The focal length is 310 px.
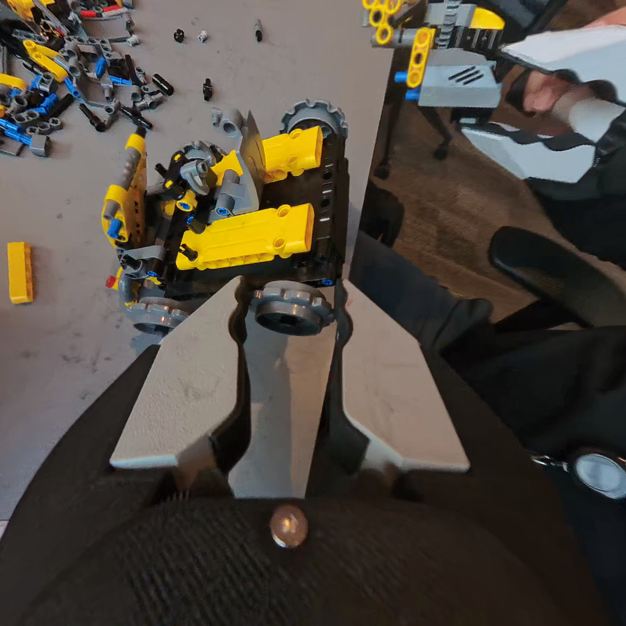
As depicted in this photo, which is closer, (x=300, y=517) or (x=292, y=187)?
(x=300, y=517)

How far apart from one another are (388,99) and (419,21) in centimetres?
133.0

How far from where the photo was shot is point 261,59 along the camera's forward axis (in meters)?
0.306

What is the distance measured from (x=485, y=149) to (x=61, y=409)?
29.9 centimetres

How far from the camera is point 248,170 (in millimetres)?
134

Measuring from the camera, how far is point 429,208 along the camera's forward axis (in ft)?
4.445

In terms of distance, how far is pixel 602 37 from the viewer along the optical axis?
166mm

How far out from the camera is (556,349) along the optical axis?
11.06 inches

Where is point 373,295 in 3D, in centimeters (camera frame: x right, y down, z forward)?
(7.3, -2.3, 39.1)

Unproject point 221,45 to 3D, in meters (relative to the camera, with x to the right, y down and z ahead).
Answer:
(-0.091, -0.262, 0.293)

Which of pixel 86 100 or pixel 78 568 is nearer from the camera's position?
pixel 78 568

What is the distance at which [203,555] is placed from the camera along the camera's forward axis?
46 millimetres

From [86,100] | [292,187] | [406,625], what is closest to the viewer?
[406,625]

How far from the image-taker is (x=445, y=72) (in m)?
0.162

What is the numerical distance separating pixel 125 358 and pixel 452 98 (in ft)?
0.783

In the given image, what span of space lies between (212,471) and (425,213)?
1.443 metres

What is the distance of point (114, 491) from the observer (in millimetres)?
56

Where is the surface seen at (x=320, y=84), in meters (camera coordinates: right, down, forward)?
(0.006, -0.244, 0.327)

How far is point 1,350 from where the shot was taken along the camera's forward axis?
163mm

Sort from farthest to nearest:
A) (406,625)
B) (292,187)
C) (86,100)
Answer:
1. (86,100)
2. (292,187)
3. (406,625)

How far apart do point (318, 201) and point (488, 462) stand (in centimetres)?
11.7

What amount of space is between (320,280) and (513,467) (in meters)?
0.092

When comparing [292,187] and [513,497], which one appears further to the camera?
[292,187]
